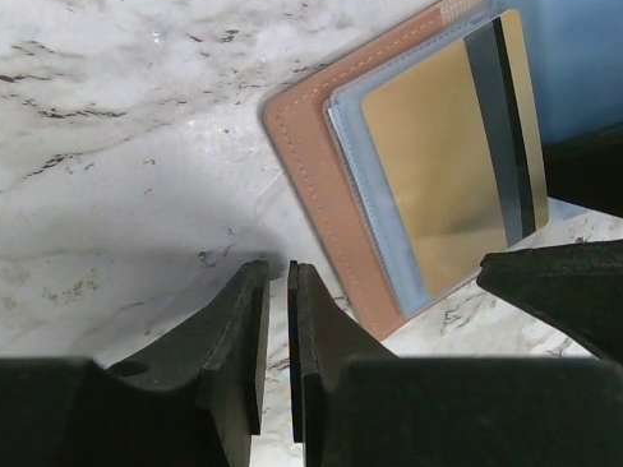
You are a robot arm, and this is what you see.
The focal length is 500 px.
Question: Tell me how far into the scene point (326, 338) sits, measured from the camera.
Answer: 8.8 cm or so.

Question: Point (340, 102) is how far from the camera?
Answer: 13.6 cm.

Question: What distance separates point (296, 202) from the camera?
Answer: The depth is 14.8 cm.

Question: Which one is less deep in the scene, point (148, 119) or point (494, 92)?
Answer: That's point (148, 119).

